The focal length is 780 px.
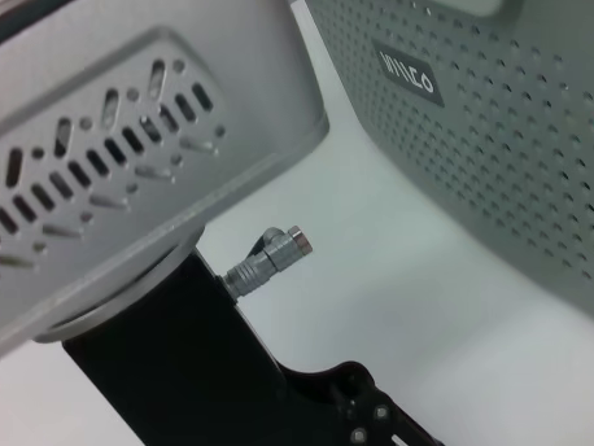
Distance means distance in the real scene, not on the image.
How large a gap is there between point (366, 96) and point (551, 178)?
0.166m

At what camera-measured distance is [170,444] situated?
0.668ft

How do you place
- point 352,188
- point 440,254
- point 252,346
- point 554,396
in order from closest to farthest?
point 252,346 → point 554,396 → point 440,254 → point 352,188

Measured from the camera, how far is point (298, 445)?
0.215 meters

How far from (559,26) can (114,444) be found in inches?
11.10

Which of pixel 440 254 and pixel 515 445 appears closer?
pixel 515 445

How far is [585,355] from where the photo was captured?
1.031 ft

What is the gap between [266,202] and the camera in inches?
19.28

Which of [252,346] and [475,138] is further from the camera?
[475,138]

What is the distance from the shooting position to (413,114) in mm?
361

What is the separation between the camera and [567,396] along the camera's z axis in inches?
11.97

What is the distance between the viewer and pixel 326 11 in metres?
0.402

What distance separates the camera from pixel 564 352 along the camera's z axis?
1.048 feet

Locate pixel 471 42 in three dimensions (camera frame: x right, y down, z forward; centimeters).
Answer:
(6.0, -6.2, 26.7)

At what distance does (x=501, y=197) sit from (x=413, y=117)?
0.064 m

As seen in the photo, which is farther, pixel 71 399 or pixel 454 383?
pixel 71 399

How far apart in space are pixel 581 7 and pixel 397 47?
130mm

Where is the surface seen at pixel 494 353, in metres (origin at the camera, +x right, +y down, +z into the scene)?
(0.085, 0.056, 0.333)

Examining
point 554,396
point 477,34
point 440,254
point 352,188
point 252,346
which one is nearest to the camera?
point 252,346

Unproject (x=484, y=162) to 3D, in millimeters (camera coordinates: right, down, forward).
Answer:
(77, -25, 318)

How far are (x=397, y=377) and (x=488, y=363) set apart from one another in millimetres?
41

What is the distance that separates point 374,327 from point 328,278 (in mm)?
49

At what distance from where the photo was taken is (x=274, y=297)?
41.8cm
